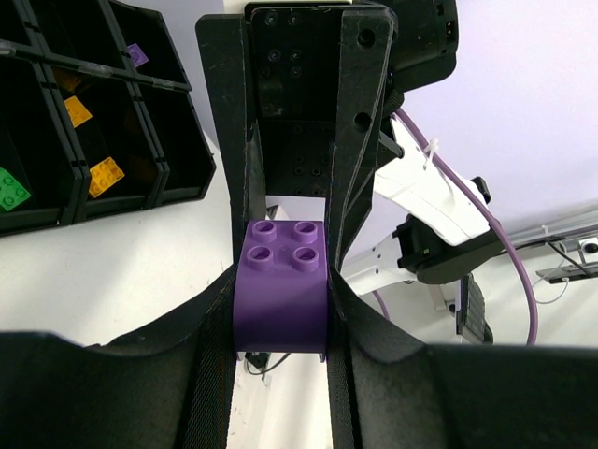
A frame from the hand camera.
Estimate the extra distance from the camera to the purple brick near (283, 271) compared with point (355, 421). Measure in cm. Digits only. 6.3
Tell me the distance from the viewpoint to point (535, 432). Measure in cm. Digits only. 2.9
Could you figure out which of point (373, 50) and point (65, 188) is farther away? point (65, 188)
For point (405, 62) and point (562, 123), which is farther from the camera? point (562, 123)
